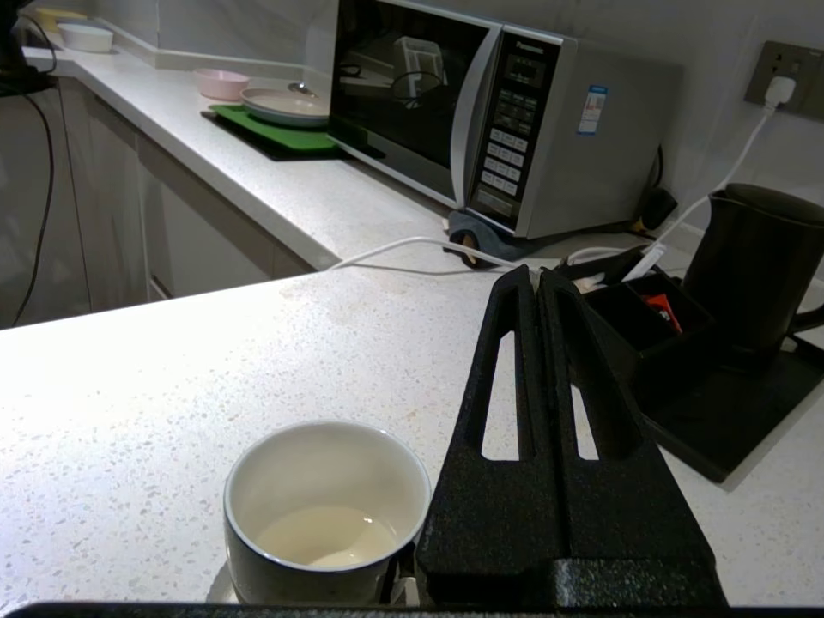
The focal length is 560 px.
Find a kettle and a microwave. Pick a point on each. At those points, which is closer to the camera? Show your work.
Kettle: at (769, 237), depth ≈ 57.1 cm
Microwave: at (505, 114), depth ≈ 72.9 cm
Compare the depths: 57.1 < 72.9
Closer: kettle
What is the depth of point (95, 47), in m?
1.394
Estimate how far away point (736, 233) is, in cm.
59.1
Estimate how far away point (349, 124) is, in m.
0.959
